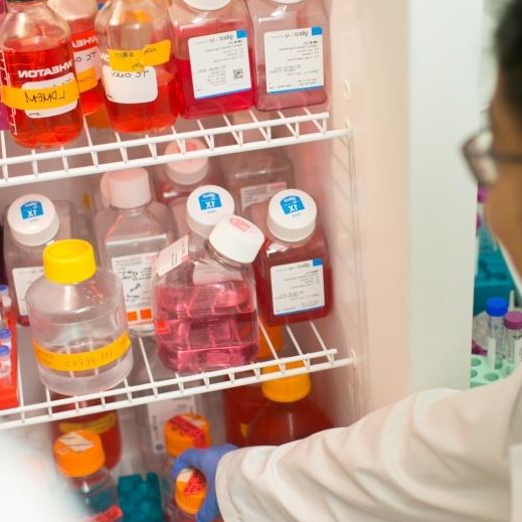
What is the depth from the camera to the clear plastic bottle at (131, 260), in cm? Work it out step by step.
Edge pixels: (135, 167), (135, 334)
True size across the view ~ 22.7 cm
Apparent size = 334 - 167 = 167 px
Focal length ~ 1050 px
Depth = focal length * true size / apparent size = 1050 * 22.7 / 167 = 142.7 cm
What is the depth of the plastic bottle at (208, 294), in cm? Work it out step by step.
Edge pixels: (221, 218), (221, 369)
True size across the view ~ 19.7 cm
Apparent size = 369 - 218 = 151 px
Depth = focal length * true size / apparent size = 1050 * 19.7 / 151 = 137.0 cm
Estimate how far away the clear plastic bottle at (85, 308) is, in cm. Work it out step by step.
Edge pixels: (63, 239), (89, 395)
True size across the view ~ 20.1 cm
Apparent size = sqrt((89 - 63)**2 + (395 - 239)**2) = 158 px
Depth = focal length * true size / apparent size = 1050 * 20.1 / 158 = 133.6 cm
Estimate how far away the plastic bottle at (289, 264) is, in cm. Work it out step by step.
Edge pixels: (286, 188), (298, 322)
True size across the view ~ 17.9 cm
Apparent size = sqrt((298 - 286)**2 + (322 - 188)**2) = 135 px
Depth = focal length * true size / apparent size = 1050 * 17.9 / 135 = 139.2 cm
